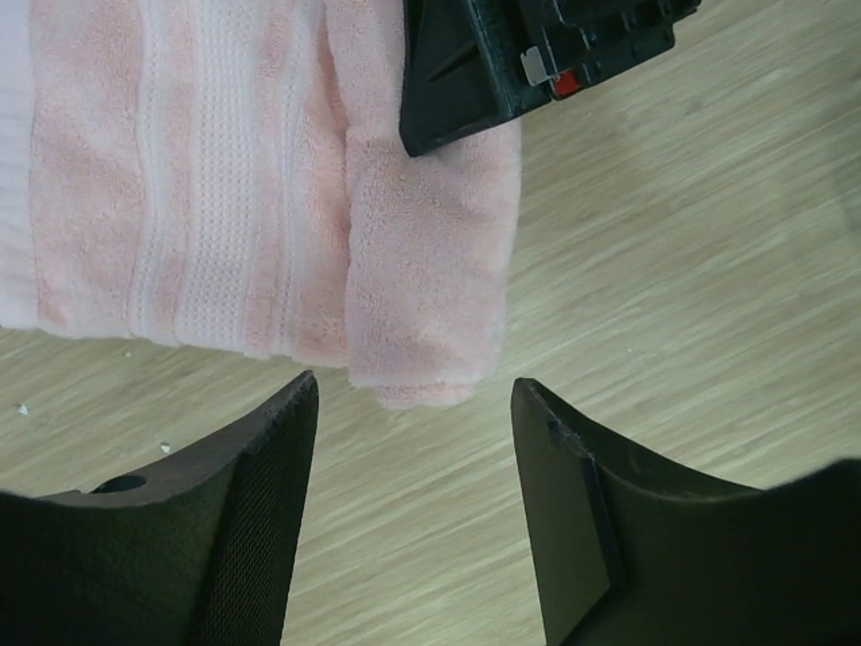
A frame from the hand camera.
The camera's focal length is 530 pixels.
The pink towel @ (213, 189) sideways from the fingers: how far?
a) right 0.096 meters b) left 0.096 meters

b) left 0.096 meters

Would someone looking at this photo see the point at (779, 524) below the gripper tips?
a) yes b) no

a) yes

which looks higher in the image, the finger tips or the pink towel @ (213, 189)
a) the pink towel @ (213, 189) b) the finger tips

a) the pink towel @ (213, 189)

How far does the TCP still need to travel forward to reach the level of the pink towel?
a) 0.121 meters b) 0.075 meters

a) 0.121 meters

